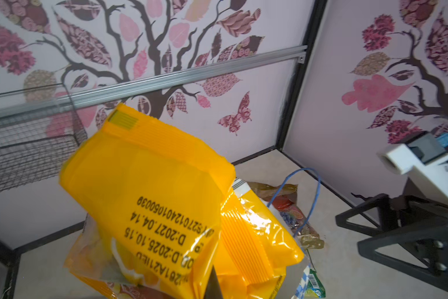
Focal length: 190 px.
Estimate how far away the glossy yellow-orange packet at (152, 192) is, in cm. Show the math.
Physical size: about 6.8 cm
Edges: (90, 138), (216, 247)
Apparent size = sqrt((216 - 90)^2 + (247 - 138)^2) = 167 px
Depth = focal length * physical size / apparent size = 190 * 6.8 / 167 = 7.7 cm
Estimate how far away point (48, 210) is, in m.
0.64
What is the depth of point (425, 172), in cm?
22.4
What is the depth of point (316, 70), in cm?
76.4
